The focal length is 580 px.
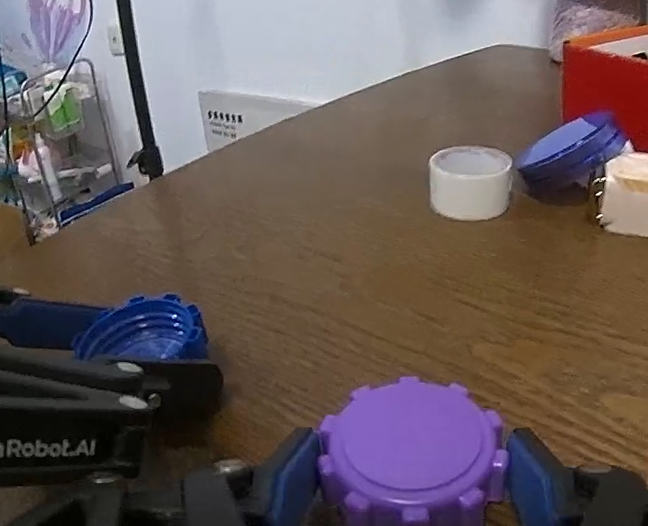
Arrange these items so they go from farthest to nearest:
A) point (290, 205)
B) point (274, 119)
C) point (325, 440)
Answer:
point (274, 119)
point (290, 205)
point (325, 440)

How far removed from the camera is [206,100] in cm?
126.6

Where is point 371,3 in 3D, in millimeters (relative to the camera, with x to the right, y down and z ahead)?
(64, -413, 864)

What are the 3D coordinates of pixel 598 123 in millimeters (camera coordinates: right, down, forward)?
(141, -76, 276)

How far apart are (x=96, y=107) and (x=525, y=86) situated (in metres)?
1.448

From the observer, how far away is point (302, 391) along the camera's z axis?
0.672 ft

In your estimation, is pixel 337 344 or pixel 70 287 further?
pixel 70 287

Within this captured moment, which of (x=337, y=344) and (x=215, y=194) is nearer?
(x=337, y=344)

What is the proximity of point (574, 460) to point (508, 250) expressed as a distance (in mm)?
126

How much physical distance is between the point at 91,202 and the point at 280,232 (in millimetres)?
1457

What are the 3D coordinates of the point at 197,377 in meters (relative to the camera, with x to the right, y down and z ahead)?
(-0.041, 0.036, 0.182)

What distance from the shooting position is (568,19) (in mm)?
561

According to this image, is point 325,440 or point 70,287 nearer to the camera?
point 325,440

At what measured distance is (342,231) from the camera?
0.301 m

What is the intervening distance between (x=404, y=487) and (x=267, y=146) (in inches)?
13.56

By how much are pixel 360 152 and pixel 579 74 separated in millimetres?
162

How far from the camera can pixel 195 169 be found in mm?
411

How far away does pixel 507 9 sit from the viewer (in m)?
0.713

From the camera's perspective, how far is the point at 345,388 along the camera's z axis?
0.664ft

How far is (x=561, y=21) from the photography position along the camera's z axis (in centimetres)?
57.5

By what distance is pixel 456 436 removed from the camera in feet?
0.420

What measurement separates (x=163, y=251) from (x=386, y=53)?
0.691m

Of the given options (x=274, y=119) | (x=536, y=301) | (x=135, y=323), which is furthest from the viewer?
(x=274, y=119)
